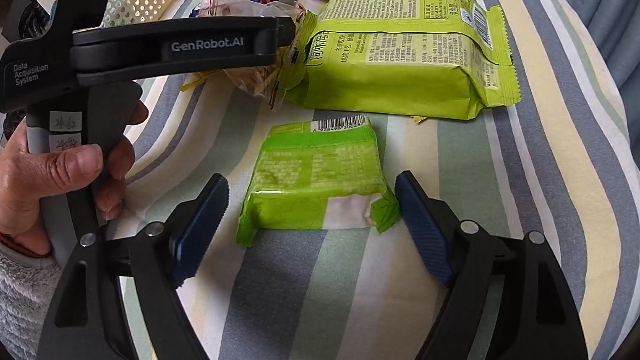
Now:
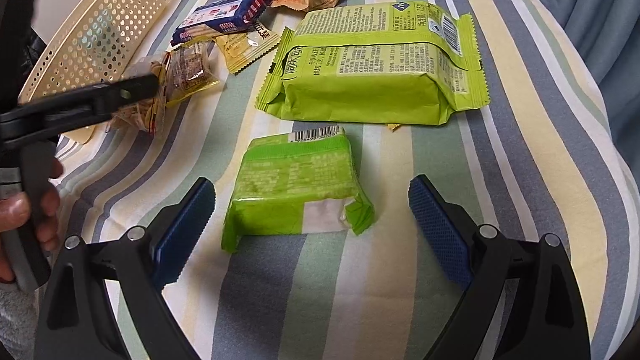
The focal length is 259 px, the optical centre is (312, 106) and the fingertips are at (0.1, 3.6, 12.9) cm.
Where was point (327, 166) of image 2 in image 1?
[354, 159]
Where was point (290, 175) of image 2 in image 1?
[314, 167]
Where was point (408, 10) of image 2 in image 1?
out of view
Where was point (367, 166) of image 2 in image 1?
[390, 159]
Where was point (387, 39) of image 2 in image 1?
[418, 27]
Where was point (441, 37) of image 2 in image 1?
[473, 29]
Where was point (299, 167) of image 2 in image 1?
[323, 159]
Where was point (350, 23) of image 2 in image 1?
[379, 9]
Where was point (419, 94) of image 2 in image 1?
[450, 87]
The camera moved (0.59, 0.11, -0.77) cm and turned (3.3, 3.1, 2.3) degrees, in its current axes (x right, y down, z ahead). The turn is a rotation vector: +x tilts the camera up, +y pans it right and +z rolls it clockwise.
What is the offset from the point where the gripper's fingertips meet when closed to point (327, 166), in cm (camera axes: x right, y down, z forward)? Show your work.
Same point in image 1: (354, 159)
Lens distortion: small
Without the rotation = (354, 159) rotated by (-3.3, -3.1, -2.3) degrees = (343, 173)
Shift in x = 343 − 327 = 16 px
Pixels from centre = 343 − 312 = 31 px
Depth = (focal length × move right − pixels from centre × move ahead) / shift = (259 × 0.59 − 31 × (-0.77)) / 16 = (152.81 − (-23.87)) / 16 = 176.68 / 16 = 11.0 cm
Right of the camera = (x − centre x) × depth / focal length = (327 − 312) × 11.0 / 259 = 0.6 cm
Down from the camera = (y − centre y) × depth / focal length = (166 − 106) × 11.0 / 259 = 2.5 cm
Offset = (right, down, depth) − fingertips = (0.6, 2.5, 11.0) − (0.1, 3.6, 12.9) = (0.5, -1.1, -1.9) cm
Between the fingers? maybe
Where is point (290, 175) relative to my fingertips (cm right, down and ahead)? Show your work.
Same point in image 1: (314, 167)
Lens distortion: small
Without the rotation = (314, 167) rotated by (-3.3, -3.1, -2.3) degrees = (303, 183)
Shift in x = 303 − 290 = 13 px
Pixels from centre = 303 − 312 = -9 px
Depth = (focal length × move right − pixels from centre × move ahead) / shift = (259 × 0.59 − (-9) × (-0.77)) / 13 = (152.81 − 6.93) / 13 = 145.88 / 13 = 11.2 cm
Right of the camera = (x − centre x) × depth / focal length = (290 − 312) × 11.2 / 259 = -1.0 cm
Down from the camera = (y − centre y) × depth / focal length = (175 − 106) × 11.2 / 259 = 3.0 cm
Offset = (right, down, depth) − fingertips = (-1.0, 3.0, 11.2) − (0.1, 3.6, 12.9) = (-1.1, -0.6, -1.7) cm
Between the fingers? maybe
